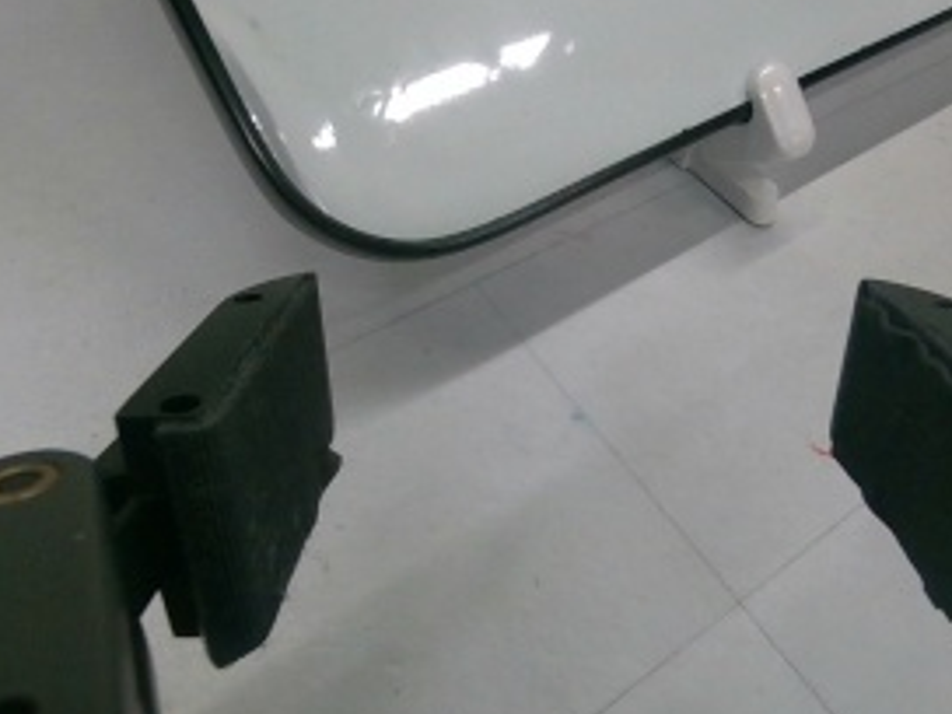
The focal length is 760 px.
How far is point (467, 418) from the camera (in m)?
0.161
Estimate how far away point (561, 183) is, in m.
0.154
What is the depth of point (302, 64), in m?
0.130
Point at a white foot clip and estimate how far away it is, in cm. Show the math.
Position in the image: (733, 162)
Opposite edges: (720, 194), (803, 104)
Span in the image = √((803 − 720)² + (194 − 104)²) = 122 px
Actual span ≈ 3.1 cm
Depth = focal length × actual span / span in the image = 760 × 3.1 / 122 = 19.3 cm
